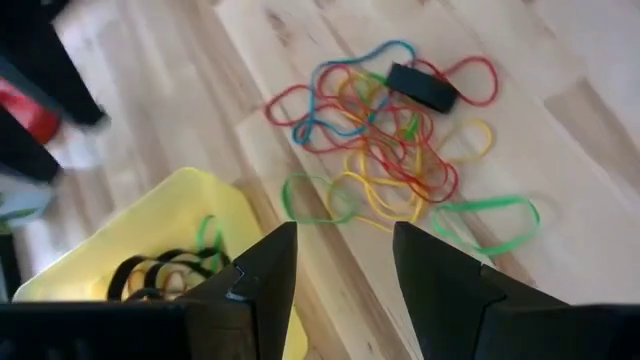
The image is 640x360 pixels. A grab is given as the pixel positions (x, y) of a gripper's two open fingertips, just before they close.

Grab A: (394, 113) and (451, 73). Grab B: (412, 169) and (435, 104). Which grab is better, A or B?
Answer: A

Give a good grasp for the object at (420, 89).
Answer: [[409, 115], [433, 70]]

